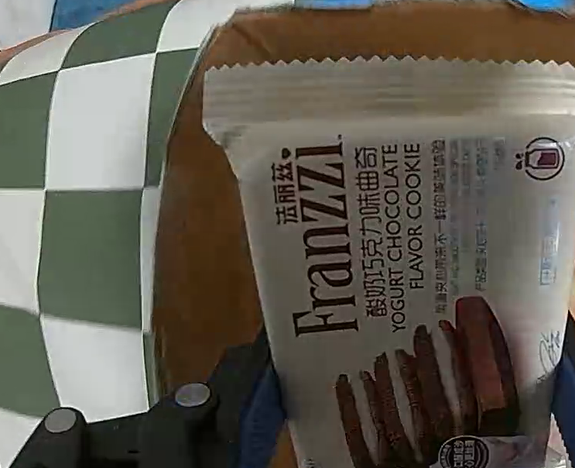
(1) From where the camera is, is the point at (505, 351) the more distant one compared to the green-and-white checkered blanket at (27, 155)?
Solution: no
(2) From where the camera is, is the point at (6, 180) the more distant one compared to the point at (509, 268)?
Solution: yes
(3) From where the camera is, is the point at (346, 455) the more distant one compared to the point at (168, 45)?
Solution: no
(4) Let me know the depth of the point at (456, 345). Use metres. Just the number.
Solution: 0.086
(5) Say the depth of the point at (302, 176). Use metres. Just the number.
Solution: 0.081
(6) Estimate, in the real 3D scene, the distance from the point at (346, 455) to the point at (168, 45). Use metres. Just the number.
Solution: 0.221
